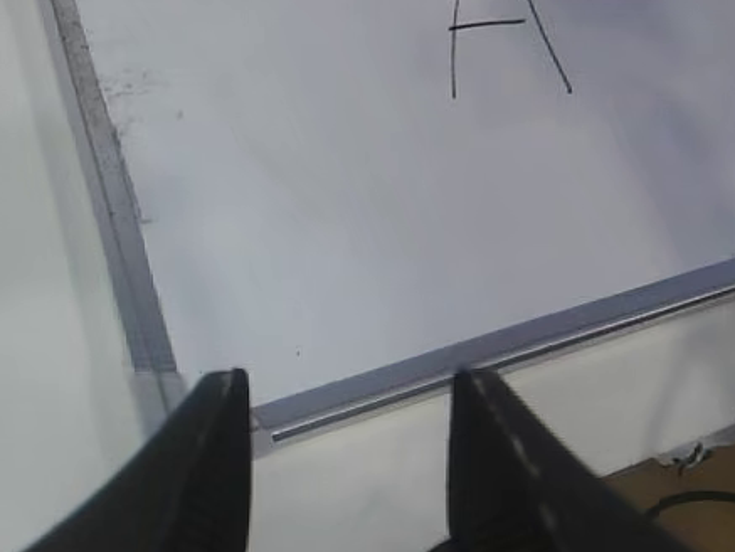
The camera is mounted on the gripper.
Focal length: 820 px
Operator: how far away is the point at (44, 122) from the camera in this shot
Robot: ~380 millimeters
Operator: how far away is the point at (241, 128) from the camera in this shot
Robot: ~392 millimeters
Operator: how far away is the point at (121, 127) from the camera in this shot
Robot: ~383 millimeters
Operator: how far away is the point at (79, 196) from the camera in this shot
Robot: ~370 millimeters
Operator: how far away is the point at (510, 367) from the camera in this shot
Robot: ~378 millimeters
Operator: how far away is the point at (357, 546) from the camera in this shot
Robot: ~340 millimeters
